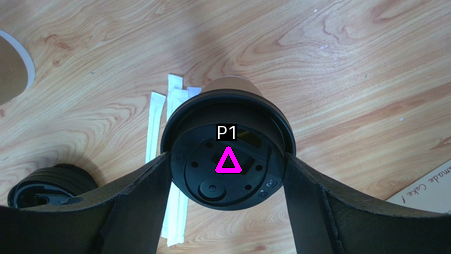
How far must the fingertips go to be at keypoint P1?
0.5 cm

